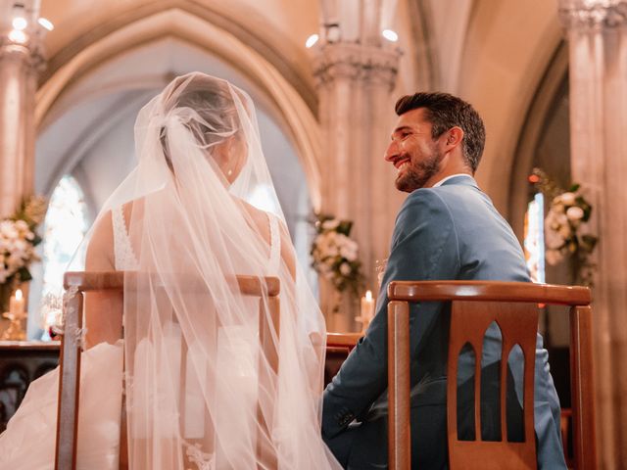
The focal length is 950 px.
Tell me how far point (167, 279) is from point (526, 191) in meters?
12.5

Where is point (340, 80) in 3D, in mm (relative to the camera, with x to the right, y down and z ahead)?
(340, -1950, 12000)

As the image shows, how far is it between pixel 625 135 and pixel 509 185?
18.4 ft

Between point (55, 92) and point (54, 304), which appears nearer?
point (54, 304)

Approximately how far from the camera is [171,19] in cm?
1680

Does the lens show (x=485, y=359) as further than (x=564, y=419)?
No

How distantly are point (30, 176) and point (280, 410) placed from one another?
10.0 meters

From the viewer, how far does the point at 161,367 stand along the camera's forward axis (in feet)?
8.77

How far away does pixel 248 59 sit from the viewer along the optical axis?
1609 cm

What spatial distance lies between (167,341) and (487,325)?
0.93 meters

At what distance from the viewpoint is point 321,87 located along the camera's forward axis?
12477 mm

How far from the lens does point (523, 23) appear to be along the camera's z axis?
1429cm

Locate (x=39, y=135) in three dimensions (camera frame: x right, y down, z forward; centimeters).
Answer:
(-482, -175, 1670)

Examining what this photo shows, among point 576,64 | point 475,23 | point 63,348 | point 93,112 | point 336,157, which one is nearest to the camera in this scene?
point 63,348

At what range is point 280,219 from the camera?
10.7 ft

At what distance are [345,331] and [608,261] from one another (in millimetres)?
3469

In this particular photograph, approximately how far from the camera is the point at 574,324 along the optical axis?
2.54m

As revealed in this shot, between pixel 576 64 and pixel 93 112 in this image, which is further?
pixel 93 112

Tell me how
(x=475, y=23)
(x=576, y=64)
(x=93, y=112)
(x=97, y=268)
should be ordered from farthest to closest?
(x=93, y=112), (x=475, y=23), (x=576, y=64), (x=97, y=268)

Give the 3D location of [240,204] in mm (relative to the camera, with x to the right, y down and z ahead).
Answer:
(-244, -103, 3180)

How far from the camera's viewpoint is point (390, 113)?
1257 cm

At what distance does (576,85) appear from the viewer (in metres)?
9.34

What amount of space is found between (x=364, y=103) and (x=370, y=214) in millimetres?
1447
